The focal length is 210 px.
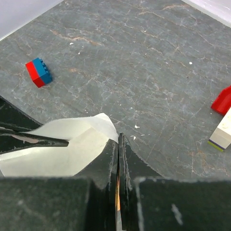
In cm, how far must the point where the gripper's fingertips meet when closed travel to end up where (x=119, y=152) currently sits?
3.9

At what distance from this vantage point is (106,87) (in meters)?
0.495

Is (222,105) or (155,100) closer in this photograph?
(222,105)

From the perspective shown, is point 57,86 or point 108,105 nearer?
point 108,105

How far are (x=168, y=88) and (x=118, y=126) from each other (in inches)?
5.59

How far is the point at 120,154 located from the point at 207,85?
1.340ft

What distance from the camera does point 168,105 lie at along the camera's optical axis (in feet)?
1.463

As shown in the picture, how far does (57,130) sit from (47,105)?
1.157ft

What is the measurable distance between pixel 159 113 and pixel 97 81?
17.2 cm

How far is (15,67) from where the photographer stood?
0.580 m

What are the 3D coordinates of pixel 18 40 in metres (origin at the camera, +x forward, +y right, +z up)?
(0.628, -0.290, 0.225)

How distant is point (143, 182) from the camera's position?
0.112 feet

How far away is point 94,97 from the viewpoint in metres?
0.488

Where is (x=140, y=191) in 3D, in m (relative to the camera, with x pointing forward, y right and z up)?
(0.034, 0.004, -0.012)

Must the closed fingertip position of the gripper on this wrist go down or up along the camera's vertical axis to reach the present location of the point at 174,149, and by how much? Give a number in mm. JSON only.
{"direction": "down", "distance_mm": 49}

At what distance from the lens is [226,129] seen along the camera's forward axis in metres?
0.324

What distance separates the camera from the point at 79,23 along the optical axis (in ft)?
2.014

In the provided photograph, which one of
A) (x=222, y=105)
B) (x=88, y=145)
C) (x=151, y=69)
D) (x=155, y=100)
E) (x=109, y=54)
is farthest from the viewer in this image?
(x=109, y=54)

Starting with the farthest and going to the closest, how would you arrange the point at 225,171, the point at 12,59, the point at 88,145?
the point at 12,59 > the point at 225,171 > the point at 88,145

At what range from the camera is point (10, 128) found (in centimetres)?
13.6

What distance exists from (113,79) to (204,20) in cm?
28.8

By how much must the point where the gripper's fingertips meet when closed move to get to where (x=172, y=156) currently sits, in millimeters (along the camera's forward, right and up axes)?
(247, 108, -62)

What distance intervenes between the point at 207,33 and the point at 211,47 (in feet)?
0.154

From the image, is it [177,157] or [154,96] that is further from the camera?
[154,96]

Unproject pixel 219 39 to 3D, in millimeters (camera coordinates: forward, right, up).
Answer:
(501, 256, 187)

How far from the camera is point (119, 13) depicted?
0.604 meters

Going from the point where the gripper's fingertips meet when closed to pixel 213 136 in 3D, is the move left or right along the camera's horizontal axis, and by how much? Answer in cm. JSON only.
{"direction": "right", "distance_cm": 17.0}
